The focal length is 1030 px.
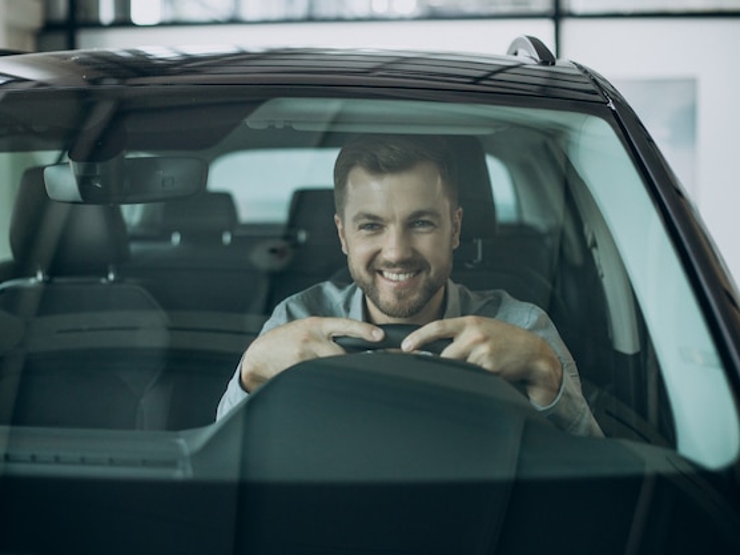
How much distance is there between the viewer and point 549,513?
106cm

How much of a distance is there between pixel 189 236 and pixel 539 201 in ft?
3.98

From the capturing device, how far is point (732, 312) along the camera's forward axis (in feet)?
3.72

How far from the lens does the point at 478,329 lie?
122cm

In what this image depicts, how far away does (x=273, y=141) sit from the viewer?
1766 millimetres

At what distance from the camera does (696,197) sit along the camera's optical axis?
7.30m

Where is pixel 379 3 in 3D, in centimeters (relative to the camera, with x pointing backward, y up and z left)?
(-719, 191, -7)

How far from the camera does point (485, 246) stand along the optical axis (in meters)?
1.62

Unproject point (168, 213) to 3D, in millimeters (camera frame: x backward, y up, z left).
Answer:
(-2906, 180, 567)

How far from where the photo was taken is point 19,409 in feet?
4.28

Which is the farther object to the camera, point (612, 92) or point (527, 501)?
point (612, 92)

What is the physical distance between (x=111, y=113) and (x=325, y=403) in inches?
20.2

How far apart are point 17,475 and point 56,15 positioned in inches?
266

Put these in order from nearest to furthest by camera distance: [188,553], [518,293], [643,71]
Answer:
[188,553]
[518,293]
[643,71]

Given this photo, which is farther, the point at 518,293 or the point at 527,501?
the point at 518,293

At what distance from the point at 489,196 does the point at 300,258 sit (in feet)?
1.92

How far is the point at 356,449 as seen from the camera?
1115mm

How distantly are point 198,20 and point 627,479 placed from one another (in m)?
6.62

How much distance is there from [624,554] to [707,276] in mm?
350

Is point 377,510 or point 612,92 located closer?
point 377,510

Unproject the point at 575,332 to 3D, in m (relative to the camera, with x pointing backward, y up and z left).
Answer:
(-1.39, -0.07, -0.28)

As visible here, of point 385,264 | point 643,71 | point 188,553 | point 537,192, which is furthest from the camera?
point 643,71

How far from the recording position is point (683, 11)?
7147 mm
